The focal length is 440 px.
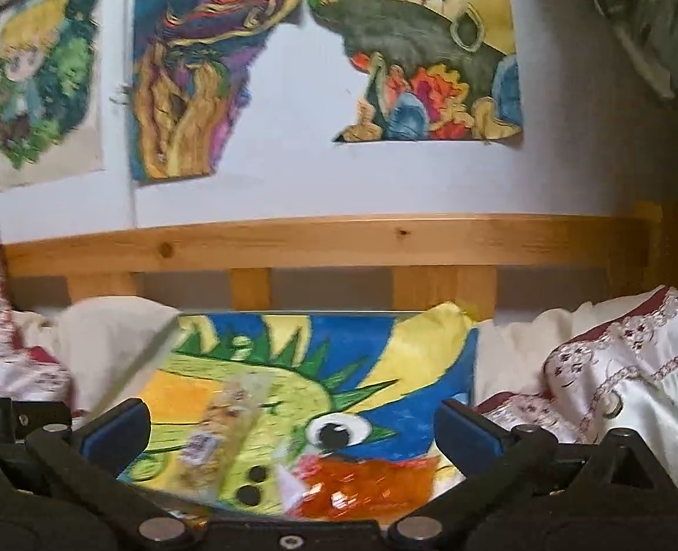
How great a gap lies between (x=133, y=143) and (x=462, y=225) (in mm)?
447

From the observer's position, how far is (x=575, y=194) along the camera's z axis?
49.1cm

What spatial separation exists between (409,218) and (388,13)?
0.26m

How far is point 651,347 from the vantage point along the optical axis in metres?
0.28

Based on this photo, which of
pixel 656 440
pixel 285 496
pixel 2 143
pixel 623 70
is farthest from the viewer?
pixel 2 143

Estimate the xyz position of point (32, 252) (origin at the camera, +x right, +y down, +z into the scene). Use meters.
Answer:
(-0.453, -0.040, 0.539)

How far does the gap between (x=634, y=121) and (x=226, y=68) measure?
0.54 metres

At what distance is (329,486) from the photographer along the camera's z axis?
0.897 feet

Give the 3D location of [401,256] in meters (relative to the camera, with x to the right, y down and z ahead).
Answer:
(0.068, -0.020, 0.471)

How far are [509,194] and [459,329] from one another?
0.20 metres

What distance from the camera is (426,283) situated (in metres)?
0.47

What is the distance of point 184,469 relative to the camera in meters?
0.30

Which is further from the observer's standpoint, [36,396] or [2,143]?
[2,143]

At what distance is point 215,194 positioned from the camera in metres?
0.56

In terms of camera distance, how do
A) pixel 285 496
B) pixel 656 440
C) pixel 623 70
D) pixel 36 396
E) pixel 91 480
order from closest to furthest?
pixel 91 480 < pixel 656 440 < pixel 285 496 < pixel 36 396 < pixel 623 70

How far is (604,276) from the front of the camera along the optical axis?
1.484 ft

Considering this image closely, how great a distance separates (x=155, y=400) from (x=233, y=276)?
0.17 metres

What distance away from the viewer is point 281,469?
28.7cm

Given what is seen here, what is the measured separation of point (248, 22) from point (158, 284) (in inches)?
14.32

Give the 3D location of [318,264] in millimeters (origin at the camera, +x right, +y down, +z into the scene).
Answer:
(-22, -12, 486)

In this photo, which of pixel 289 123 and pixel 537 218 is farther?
pixel 289 123

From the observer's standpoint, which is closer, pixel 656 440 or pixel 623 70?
pixel 656 440

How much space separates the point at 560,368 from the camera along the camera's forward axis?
1.028ft
